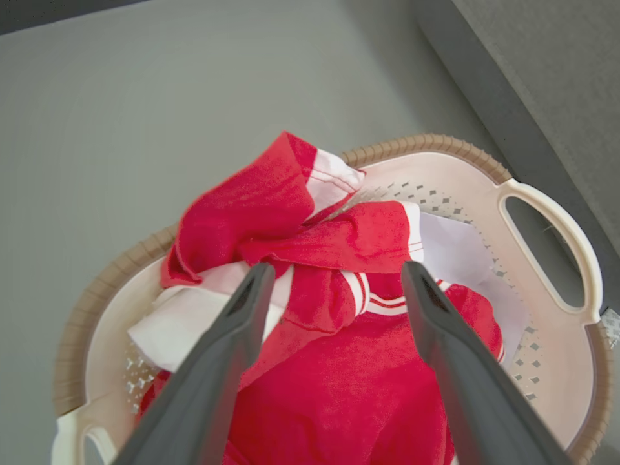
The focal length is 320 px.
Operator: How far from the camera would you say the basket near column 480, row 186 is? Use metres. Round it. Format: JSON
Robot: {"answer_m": 0.23}
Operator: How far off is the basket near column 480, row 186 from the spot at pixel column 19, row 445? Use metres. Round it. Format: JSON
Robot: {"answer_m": 0.41}
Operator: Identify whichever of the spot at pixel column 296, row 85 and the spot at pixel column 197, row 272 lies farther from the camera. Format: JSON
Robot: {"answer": "spot at pixel column 296, row 85"}
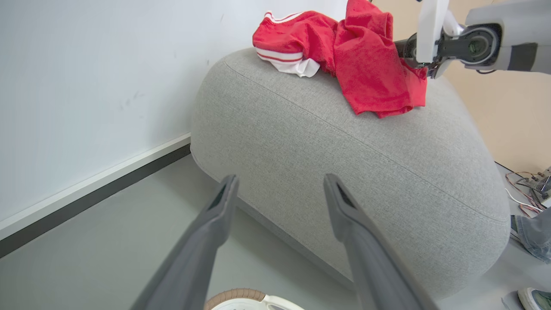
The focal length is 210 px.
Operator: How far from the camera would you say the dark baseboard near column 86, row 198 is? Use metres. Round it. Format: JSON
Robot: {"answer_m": 0.41}
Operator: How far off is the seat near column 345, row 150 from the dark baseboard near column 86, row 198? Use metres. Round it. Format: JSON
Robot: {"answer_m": 0.50}
